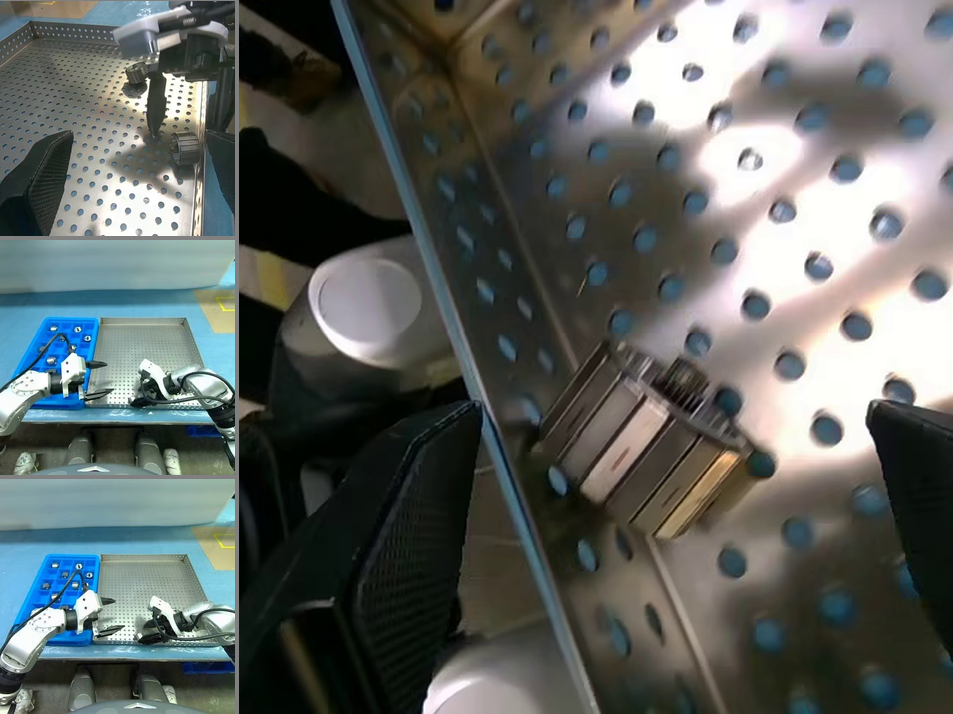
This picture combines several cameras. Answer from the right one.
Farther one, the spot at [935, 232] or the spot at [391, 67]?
The spot at [391, 67].
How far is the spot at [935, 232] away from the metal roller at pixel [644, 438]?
73 mm.
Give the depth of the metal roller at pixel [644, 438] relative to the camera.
112 mm.
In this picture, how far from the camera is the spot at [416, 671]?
70 mm.
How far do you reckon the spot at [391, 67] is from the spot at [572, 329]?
87 mm.
